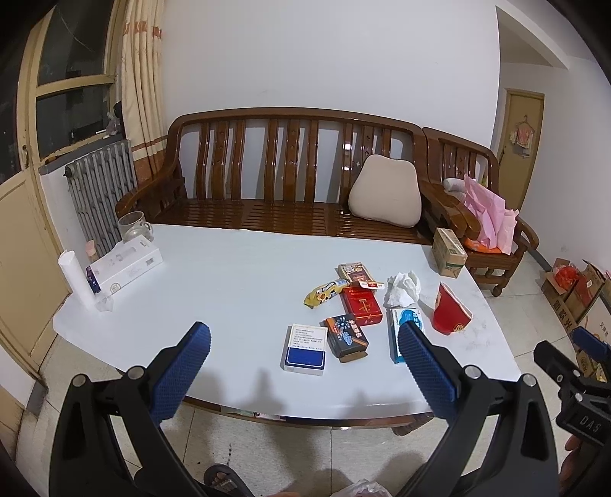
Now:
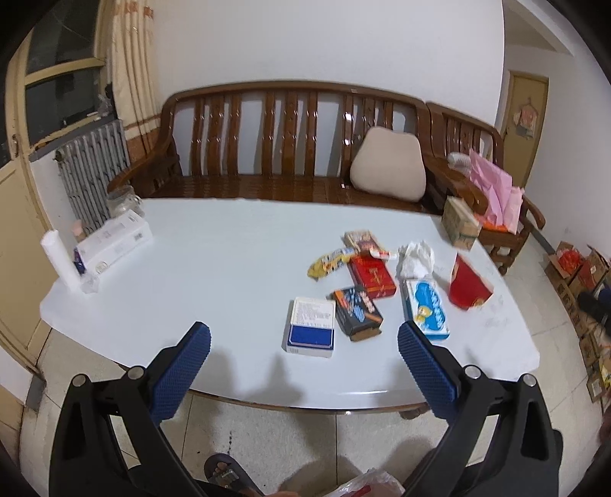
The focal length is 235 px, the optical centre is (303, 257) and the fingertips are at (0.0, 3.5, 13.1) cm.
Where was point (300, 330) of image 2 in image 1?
[296, 352]
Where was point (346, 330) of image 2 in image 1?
[336, 353]
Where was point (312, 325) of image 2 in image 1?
[306, 347]
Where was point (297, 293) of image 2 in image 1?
[293, 320]
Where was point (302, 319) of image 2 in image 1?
[298, 342]
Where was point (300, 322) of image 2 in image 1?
[296, 345]
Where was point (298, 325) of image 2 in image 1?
[294, 348]
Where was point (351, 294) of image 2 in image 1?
[341, 321]
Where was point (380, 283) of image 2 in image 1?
[368, 311]
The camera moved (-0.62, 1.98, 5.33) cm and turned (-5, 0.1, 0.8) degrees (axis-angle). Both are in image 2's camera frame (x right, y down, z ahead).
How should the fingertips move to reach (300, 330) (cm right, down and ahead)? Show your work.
Match in image 1: (296, 352)
Lens distortion: small
Without the rotation = (296, 352) rotated by (5, -0.1, -0.8) degrees = (297, 329)
Disparity in x = 297 − 300 = -3 px, too small to triangulate
Depth ≈ 30.0 cm
Right of the camera ≈ -0.4 cm
Down from the camera ≈ 9.6 cm
Offset = (right, down, depth) − fingertips = (-0.4, 9.6, 30.0) − (0.0, 3.5, 13.1) = (-0.4, 6.1, 16.9) cm
Between the fingers? no
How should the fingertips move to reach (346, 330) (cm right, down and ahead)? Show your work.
Match in image 1: (336, 353)
Lens distortion: small
Without the rotation = (336, 353) rotated by (5, -0.1, -0.8) degrees = (336, 329)
Disparity in x = 336 − 346 = -10 px
Pixels from centre = 336 − 303 = 33 px
Depth = (focal length × move right − pixels from centre × move ahead) / disparity = (235 × (-0.62) − 33 × 5.33) / (-10) = (-145.7 − 175.89) / (-10) = -321.59 / (-10) = 32.2 cm
Right of the camera ≈ 6.1 cm
Down from the camera ≈ 10.5 cm
Offset = (right, down, depth) − fingertips = (6.1, 10.5, 32.2) − (0.0, 3.5, 13.1) = (6.1, 7.0, 19.1) cm
Between the fingers? no
